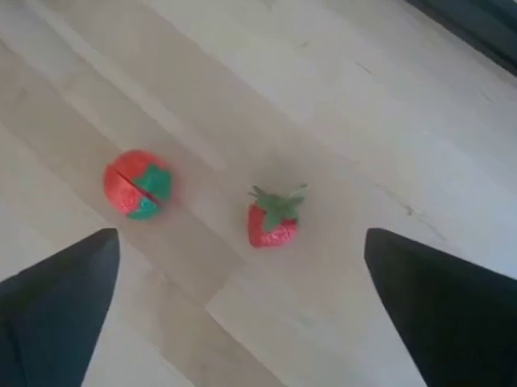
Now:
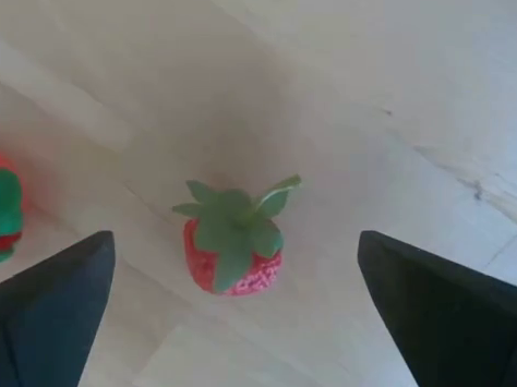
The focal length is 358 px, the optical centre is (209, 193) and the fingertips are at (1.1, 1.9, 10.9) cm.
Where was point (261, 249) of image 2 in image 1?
[287, 216]
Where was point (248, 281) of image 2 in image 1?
[278, 233]
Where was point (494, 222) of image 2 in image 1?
[420, 229]
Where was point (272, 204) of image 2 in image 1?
[294, 197]
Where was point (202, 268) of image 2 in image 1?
[256, 225]
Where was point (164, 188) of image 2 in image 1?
[236, 191]
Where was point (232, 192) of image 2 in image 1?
[275, 195]
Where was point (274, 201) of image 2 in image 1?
[295, 196]
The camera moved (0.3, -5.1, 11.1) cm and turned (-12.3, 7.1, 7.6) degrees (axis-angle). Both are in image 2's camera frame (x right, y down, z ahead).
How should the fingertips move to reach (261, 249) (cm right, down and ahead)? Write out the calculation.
In image 1: (287, 216)
Lens distortion: small
With the camera's turn undone = (287, 216) rotated by (12.3, -7.1, -7.6) degrees = (239, 132)
Parallax in y = 132 - 249 = -117 px
Pixels from centre = 132 - 193 = -61 px
Depth = (focal length * move down - pixels from centre * move ahead) / parallax = (358 * (-5.1) - (-61) * 11.1) / (-117) = (-1825.8 - (-677.1)) / (-117) = -1148.7 / (-117) = 9.8 cm
Right of the camera = (x - centre x) * depth / focal length = (261 - 209) * 9.8 / 358 = 1.4 cm
Down from the camera = (y - centre y) * depth / focal length = (249 - 193) * 9.8 / 358 = 1.5 cm
From the fingertips = (right, down, depth) - fingertips = (1.4, 1.5, 9.8) - (1.1, 1.9, 10.9) = (0.3, -0.4, -1.1) cm
Between the fingers? yes
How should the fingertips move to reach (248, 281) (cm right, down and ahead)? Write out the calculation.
In image 1: (278, 233)
Lens distortion: small
With the camera's turn undone = (278, 233) rotated by (12.3, -7.1, -7.6) degrees = (232, 150)
Parallax in y = 150 - 281 = -131 px
Pixels from centre = 150 - 193 = -43 px
Depth = (focal length * move down - pixels from centre * move ahead) / parallax = (358 * (-5.1) - (-43) * 11.1) / (-131) = (-1825.8 - (-477.3)) / (-131) = -1348.5 / (-131) = 10.3 cm
Right of the camera = (x - centre x) * depth / focal length = (248 - 209) * 10.3 / 358 = 1.1 cm
Down from the camera = (y - centre y) * depth / focal length = (281 - 193) * 10.3 / 358 = 2.5 cm
From the fingertips = (right, down, depth) - fingertips = (1.1, 2.5, 10.3) - (1.1, 1.9, 10.9) = (0.0, 0.6, -0.6) cm
Between the fingers? yes
